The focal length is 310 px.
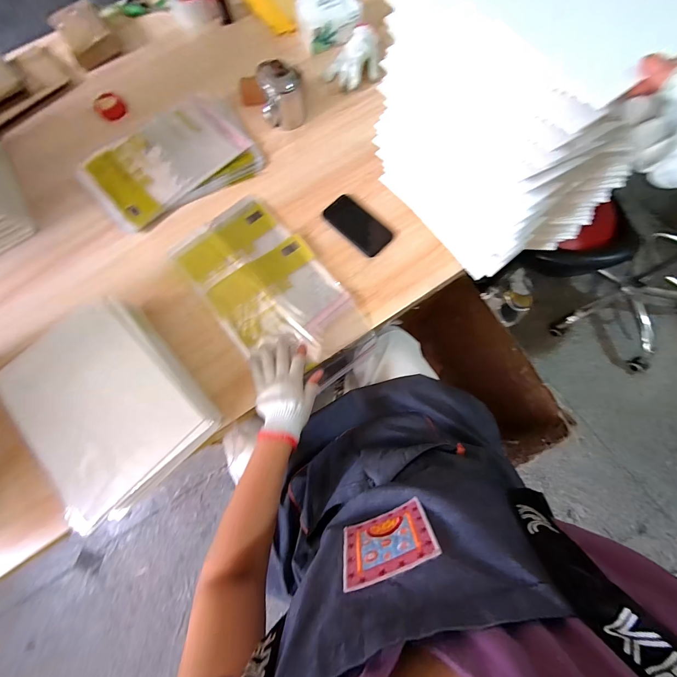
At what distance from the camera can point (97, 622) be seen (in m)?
1.10

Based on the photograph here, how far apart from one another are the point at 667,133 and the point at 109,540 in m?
1.77

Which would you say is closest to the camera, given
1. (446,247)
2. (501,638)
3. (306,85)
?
(501,638)

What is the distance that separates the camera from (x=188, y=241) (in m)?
0.65

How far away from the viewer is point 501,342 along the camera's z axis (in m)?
0.96

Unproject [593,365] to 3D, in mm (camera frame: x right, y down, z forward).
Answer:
(1141, 121, 1378)

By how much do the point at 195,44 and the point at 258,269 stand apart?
665 mm

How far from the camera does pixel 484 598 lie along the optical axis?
192 mm

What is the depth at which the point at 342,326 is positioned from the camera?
58.7cm

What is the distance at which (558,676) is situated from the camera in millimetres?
149

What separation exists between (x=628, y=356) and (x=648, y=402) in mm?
203

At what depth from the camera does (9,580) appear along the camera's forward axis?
1.09 m

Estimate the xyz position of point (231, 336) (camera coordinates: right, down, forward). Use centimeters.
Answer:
(-20.2, -0.4, 58.5)

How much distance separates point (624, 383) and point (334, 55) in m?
1.64

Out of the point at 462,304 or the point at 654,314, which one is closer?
the point at 462,304

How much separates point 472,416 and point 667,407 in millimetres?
1337

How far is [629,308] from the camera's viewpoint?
4.286 feet

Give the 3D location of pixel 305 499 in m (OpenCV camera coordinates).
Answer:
(-0.055, 0.267, 0.511)

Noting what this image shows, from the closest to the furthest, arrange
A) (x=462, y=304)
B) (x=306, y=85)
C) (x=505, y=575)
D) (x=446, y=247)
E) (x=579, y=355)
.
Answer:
(x=505, y=575) → (x=446, y=247) → (x=306, y=85) → (x=462, y=304) → (x=579, y=355)

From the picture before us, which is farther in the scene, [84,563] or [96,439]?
[84,563]

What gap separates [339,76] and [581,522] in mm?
1663

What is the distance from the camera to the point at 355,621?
209 millimetres

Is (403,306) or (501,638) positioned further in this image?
(403,306)
